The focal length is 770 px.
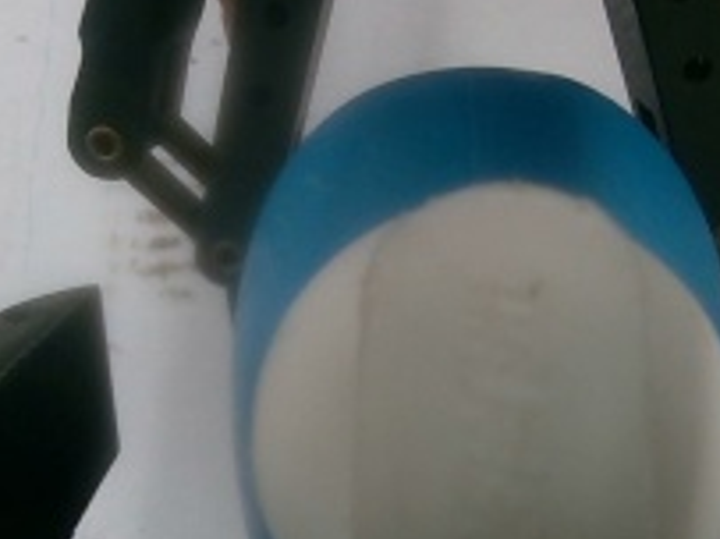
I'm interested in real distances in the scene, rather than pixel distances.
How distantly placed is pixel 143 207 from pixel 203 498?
4.83 inches

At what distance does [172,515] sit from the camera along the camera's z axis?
1.004 feet

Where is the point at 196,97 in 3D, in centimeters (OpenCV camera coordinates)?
(-6.9, -7.2, 32.7)

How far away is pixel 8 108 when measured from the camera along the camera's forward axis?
13.23 inches

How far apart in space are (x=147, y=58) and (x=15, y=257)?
27.3 centimetres

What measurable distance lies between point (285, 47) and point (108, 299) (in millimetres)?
259

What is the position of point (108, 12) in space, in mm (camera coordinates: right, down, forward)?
(-27, -27, 82)

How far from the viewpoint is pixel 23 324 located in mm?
101

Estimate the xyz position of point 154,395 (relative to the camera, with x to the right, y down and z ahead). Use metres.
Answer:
(-0.085, 0.052, 0.313)

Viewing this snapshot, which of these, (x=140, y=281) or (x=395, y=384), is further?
(x=140, y=281)

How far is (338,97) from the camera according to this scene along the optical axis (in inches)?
12.62

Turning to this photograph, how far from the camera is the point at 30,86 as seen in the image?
33.6cm

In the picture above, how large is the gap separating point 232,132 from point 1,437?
0.145ft

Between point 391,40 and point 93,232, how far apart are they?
0.148 m

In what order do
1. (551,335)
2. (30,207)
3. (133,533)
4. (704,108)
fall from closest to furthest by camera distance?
(551,335) → (704,108) → (133,533) → (30,207)

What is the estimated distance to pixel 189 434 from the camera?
1.015ft

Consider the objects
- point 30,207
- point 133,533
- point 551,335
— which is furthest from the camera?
point 30,207

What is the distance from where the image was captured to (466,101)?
0.077 m

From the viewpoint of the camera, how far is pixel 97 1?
0.267 ft

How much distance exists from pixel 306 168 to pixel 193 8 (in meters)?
0.027

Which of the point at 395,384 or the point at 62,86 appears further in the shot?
the point at 62,86

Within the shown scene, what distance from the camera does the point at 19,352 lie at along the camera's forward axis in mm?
93
